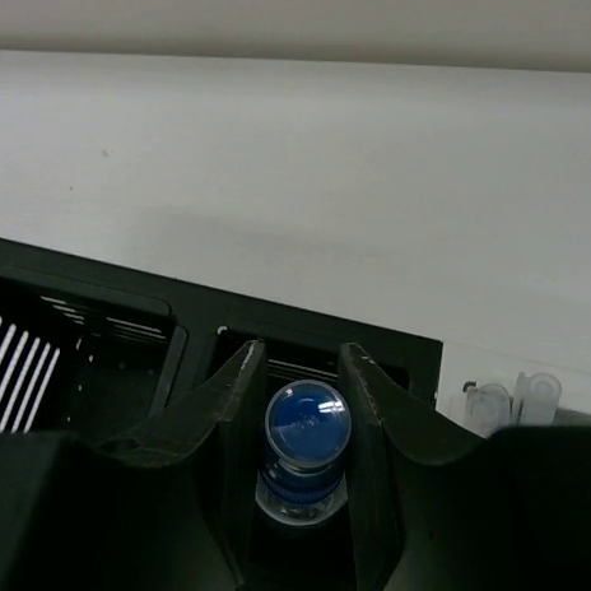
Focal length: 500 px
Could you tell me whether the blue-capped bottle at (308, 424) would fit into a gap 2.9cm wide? yes
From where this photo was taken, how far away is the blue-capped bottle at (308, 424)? approx. 10.9cm
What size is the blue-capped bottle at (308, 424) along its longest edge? approx. 3.6cm
